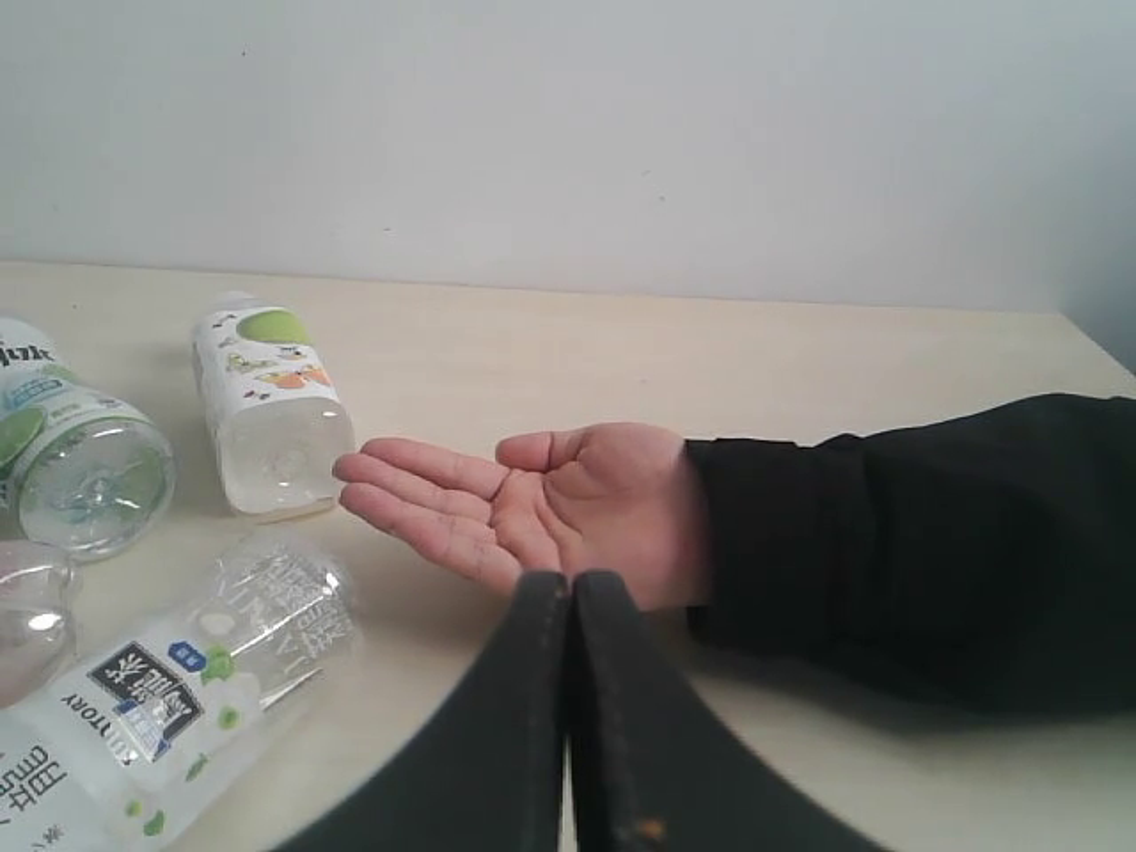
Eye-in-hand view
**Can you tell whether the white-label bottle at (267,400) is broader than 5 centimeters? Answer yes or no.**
Yes

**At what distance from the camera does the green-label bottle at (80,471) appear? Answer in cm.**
38.0 centimeters

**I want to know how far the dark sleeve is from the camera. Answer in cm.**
31.3 centimeters

